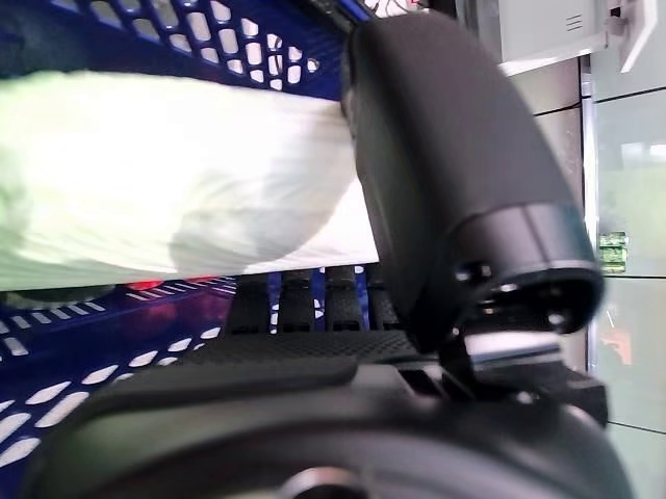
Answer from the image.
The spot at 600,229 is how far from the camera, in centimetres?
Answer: Approximately 146.0 cm.
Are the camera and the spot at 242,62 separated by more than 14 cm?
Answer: yes
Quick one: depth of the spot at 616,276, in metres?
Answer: Close to 1.482 m.
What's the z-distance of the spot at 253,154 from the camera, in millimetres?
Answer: Roughly 103 mm from the viewpoint.
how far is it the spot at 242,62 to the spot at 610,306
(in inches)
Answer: It comes to 79.0 in.
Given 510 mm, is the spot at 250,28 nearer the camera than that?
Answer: yes
